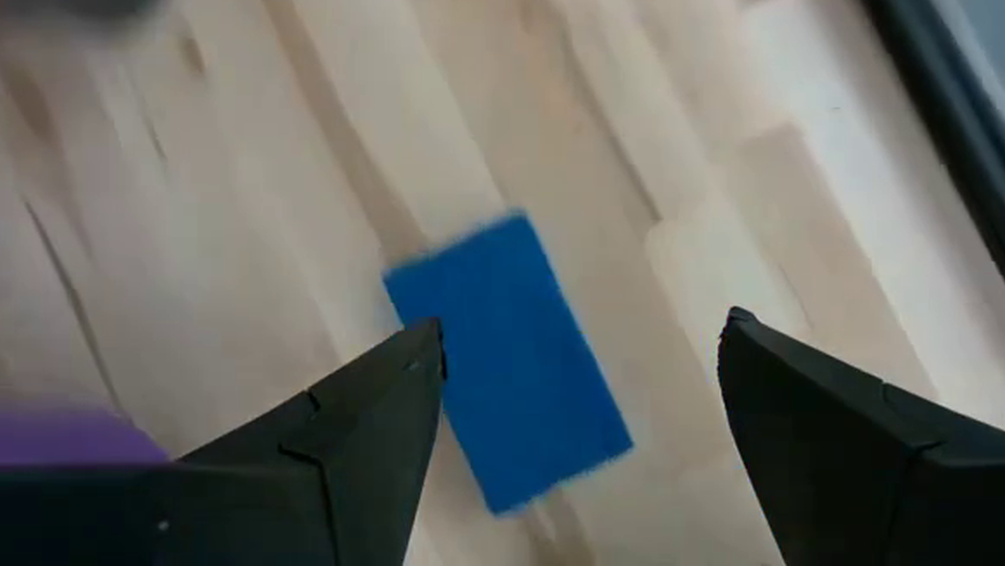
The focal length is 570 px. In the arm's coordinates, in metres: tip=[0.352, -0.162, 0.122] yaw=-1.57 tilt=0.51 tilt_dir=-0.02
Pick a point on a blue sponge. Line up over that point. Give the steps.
Blue sponge: pixel (514, 364)
Spot straight below the gripper: (560, 343)
Gap right in the image ≈ -0.018 m
Gap up in the image ≈ -0.008 m
Image right, in the arm's axes = (cos(yaw), sin(yaw)) = (cos(-1.57), sin(-1.57)) = (0.001, -1.000)
Image up, in the arm's axes = (-sin(yaw), cos(yaw)) = (1.000, 0.001)
Move = gap right · image right + gap up · image up = -0.018 · (0.001, -1.000) + (-0.008) · (1.000, 0.001) = (-0.008, 0.018) m
Goal = tip + move = (0.352, -0.162) + (-0.008, 0.018) = (0.344, -0.144) m
Distance to move = √((-0.008)² + 0.018²) = 0.01970 m
Already lined up (within 0.02 m)? 0.01970 < 0.02, so yes
